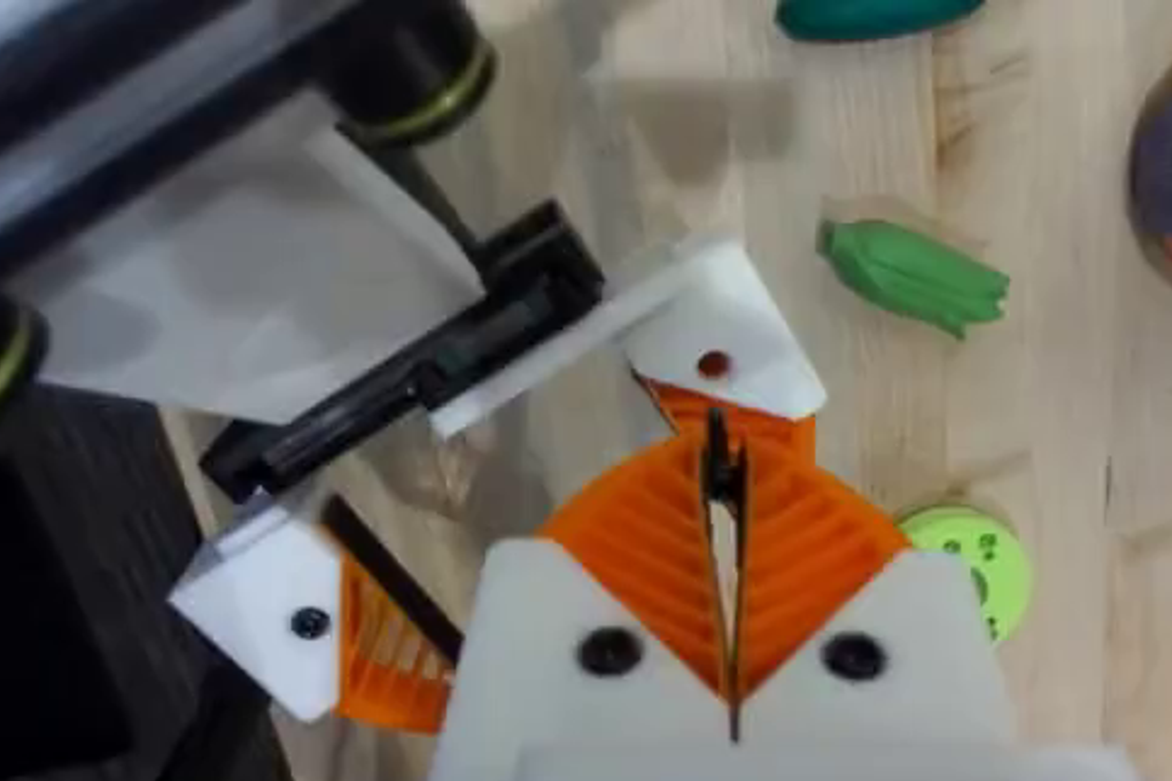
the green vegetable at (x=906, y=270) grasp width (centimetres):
3.5
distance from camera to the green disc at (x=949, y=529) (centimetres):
45.0
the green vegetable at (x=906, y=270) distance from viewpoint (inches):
15.3
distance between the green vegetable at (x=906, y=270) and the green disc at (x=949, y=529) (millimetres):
141
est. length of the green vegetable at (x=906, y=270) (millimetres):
91
